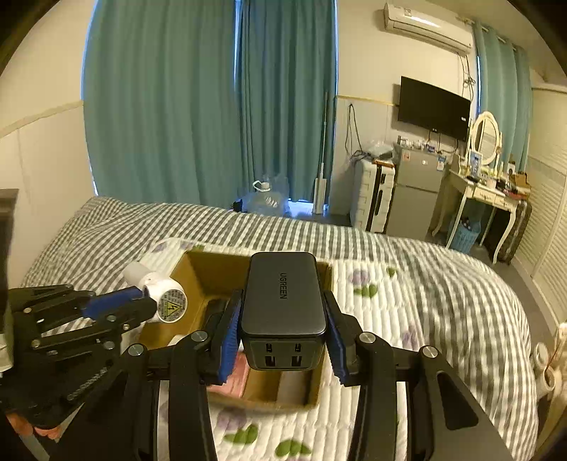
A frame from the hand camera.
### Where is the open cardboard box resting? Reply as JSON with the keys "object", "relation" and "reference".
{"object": "open cardboard box", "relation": "on", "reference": "bed"}

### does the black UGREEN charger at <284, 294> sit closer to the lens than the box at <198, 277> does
Yes

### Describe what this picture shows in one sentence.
In a bedroom with green curtains, a black gripper holds a dark charger above an open cardboard box on a bed, while another gripper at the left is by a white cylindrical item.

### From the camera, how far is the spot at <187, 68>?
The spot at <187, 68> sits about 103.6 cm away.

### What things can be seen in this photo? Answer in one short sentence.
A dark charger, robot grippers, an open cardboard box, a white cylindrical item, a bed, curtains, a TV, an air conditioner, a small fridge, a suitcase and a dressing table with a mirror.

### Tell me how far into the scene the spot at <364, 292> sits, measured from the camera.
The spot at <364, 292> sits about 36.0 cm away.

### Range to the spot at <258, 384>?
Roughly 25.8 cm.

